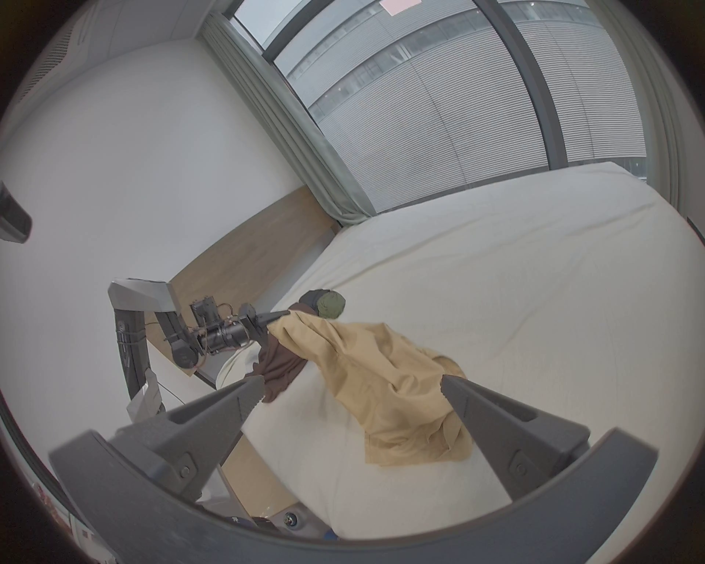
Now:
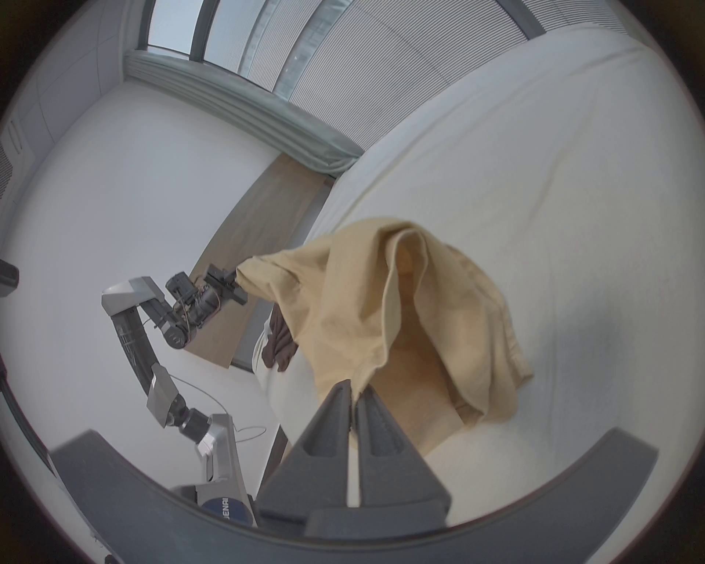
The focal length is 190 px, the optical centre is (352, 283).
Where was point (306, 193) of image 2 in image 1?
[313, 231]
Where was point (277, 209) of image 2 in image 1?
[283, 237]
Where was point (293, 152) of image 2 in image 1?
[315, 190]
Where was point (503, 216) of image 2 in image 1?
[483, 343]
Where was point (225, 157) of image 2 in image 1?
[253, 167]
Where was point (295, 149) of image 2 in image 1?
[318, 188]
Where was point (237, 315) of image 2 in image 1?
hidden
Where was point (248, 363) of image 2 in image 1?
[212, 377]
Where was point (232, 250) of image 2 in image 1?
[230, 262]
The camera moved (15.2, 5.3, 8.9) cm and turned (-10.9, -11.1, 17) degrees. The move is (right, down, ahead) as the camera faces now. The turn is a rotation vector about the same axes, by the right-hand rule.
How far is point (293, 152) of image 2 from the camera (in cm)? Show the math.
In image 1: (315, 190)
Lens distortion: too large to triangulate
Depth ≈ 114.7 cm
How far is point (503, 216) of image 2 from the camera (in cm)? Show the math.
In image 1: (483, 343)
Lens distortion: too large to triangulate
Depth ≈ 18.8 cm
